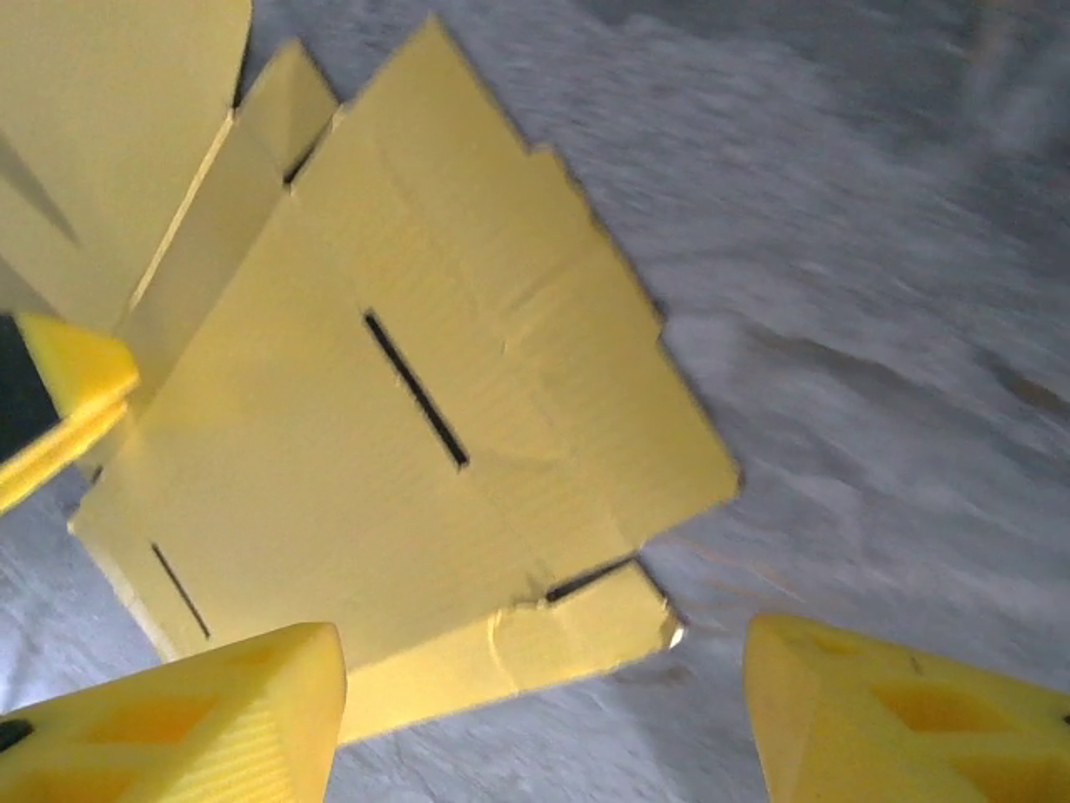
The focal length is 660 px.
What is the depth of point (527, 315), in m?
0.16
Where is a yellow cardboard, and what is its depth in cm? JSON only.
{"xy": [413, 409], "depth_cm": 18.9}
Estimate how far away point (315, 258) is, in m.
0.19
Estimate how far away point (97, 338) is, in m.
0.22
